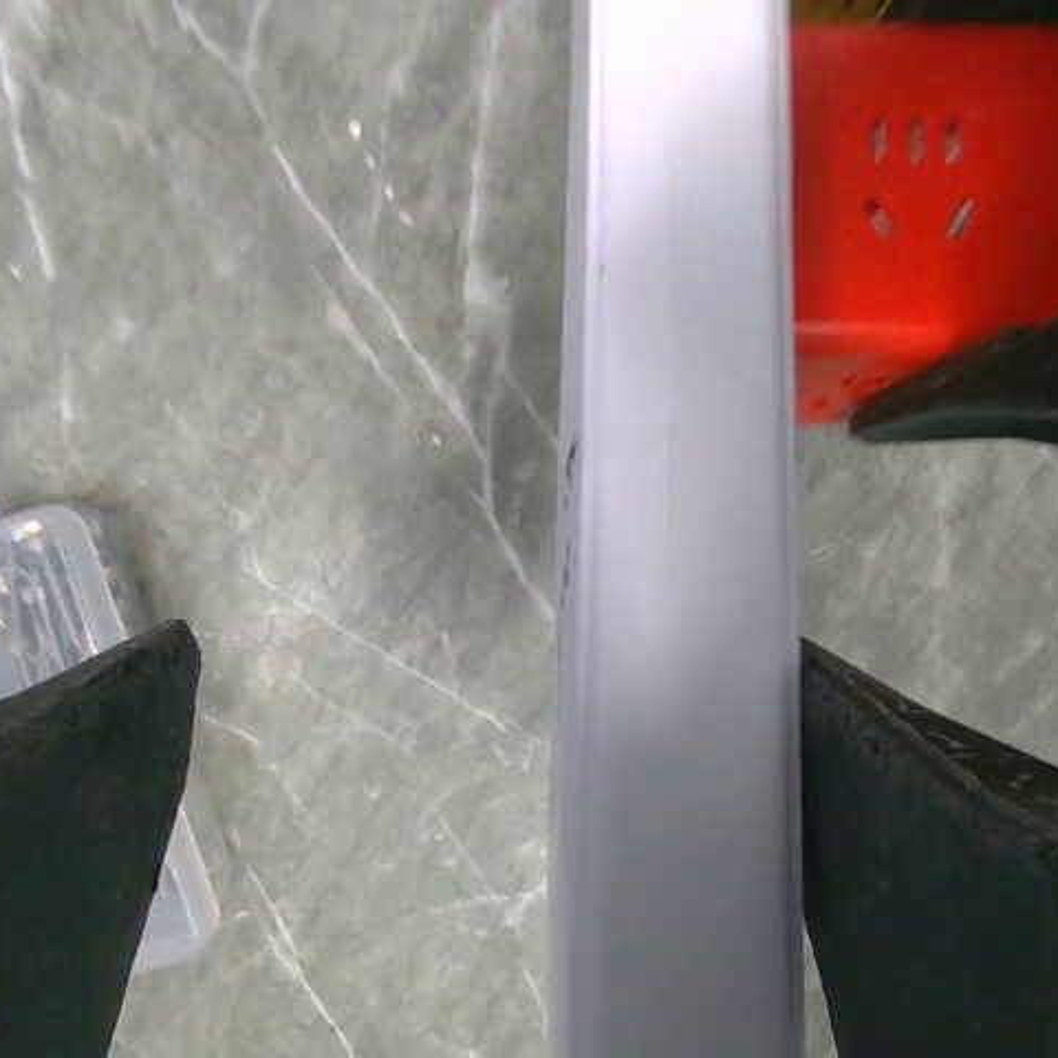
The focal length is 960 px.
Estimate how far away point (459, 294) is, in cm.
29.1
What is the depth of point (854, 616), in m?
0.306
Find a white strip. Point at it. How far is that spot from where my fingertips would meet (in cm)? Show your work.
Where the fingertips would meet: at (480, 646), depth: about 14.9 cm
White strip: at (675, 858), depth: about 11.5 cm
Forward = object depth - fingertip depth = 11.5 - 14.9 = -3.4 cm
Right of the fingertips: about 2.5 cm
Down from the fingertips: about 2.2 cm
Total distance = sqrt(forward^2 + right^2 + down^2) = sqrt((-3.4)^2 + 2.5^2 + 2.2^2) = 4.8 cm
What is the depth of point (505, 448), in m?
0.297
